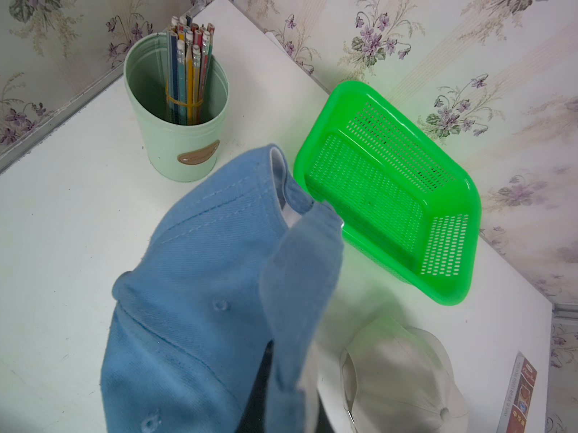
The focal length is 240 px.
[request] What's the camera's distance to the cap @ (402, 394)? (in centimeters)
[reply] 33.5 cm
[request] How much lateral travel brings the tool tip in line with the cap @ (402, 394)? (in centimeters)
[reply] 16.1 cm right
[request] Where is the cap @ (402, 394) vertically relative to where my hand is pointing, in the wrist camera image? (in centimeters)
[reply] 27.2 cm down
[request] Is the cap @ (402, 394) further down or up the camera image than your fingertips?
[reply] down
